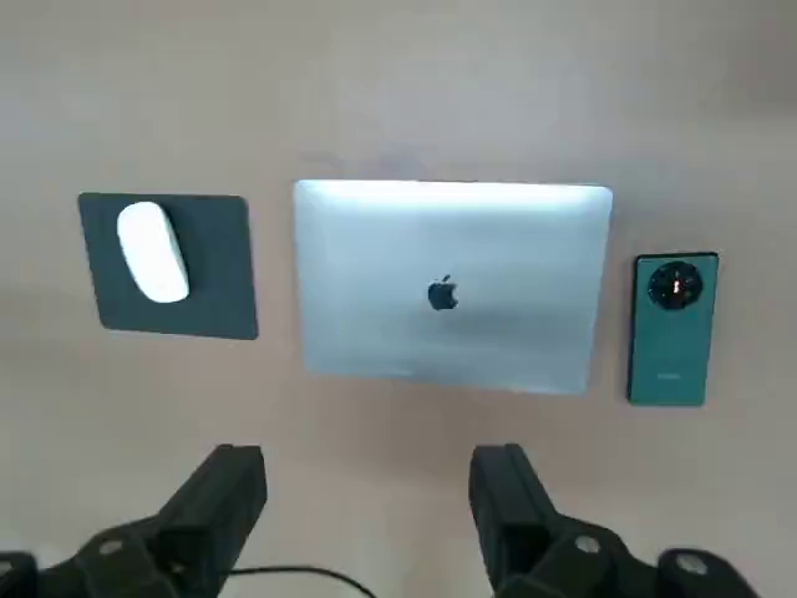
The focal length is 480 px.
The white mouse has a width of 62 millimetres.
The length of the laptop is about 311 millimetres.
